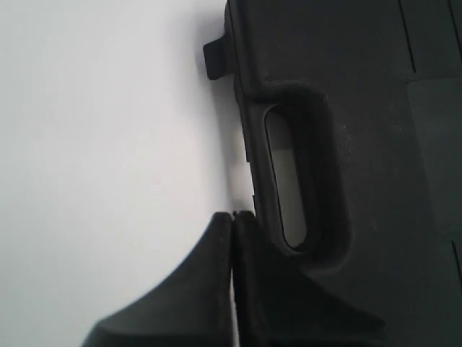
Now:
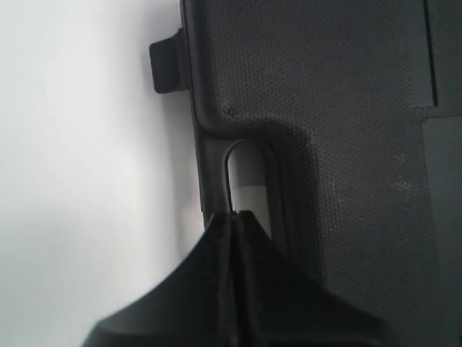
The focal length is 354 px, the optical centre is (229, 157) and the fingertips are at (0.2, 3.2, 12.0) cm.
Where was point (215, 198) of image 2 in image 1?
[259, 147]
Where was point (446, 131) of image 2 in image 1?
[424, 90]
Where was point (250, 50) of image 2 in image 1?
[280, 33]
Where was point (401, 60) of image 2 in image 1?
[387, 38]
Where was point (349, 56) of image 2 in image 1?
[351, 36]
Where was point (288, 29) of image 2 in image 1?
[307, 18]
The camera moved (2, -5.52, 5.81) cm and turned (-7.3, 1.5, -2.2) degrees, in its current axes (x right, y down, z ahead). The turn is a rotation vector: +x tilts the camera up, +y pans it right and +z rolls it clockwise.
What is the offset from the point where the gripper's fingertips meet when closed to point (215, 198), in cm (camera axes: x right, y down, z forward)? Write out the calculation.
In image 1: (259, 147)
Lens distortion: small
Without the rotation = (259, 147) rotated by (7.3, -1.5, 2.2) degrees = (251, 103)
Shift in y = 103 - 198 = -95 px
Pixels from centre = 103 - 157 = -54 px
Depth = (focal length * move down - pixels from centre * move ahead) / shift = (354 * (-5.52) - (-54) * 5.81) / (-95) = (-1954.08 - (-313.74)) / (-95) = -1640.34 / (-95) = 17.3 cm
Right of the camera = (x - centre x) * depth / focal length = (215 - 229) * 17.3 / 354 = -0.7 cm
Down from the camera = (y - centre y) * depth / focal length = (198 - 157) * 17.3 / 354 = 2.0 cm
From the fingertips = (right, down, depth) - fingertips = (-0.7, 2.0, 17.3) - (0.2, 3.2, 12.0) = (-0.9, -1.2, 5.3) cm
Between the fingers? no
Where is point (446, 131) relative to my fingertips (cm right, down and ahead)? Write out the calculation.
In image 1: (424, 90)
Lens distortion: small
Without the rotation = (424, 90) rotated by (7.3, -1.5, 2.2) degrees = (421, 51)
Shift in y = 51 - 131 = -80 px
Pixels from centre = 51 - 157 = -106 px
Depth = (focal length * move down - pixels from centre * move ahead) / shift = (354 * (-5.52) - (-106) * 5.81) / (-80) = (-1954.08 - (-615.86)) / (-80) = -1338.22 / (-80) = 16.7 cm
Right of the camera ≈ 10.1 cm
Down from the camera ≈ -1.2 cm
From the fingertips = (right, down, depth) - fingertips = (10.1, -1.2, 16.7) - (0.2, 3.2, 12.0) = (9.9, -4.4, 4.7) cm
Between the fingers? no
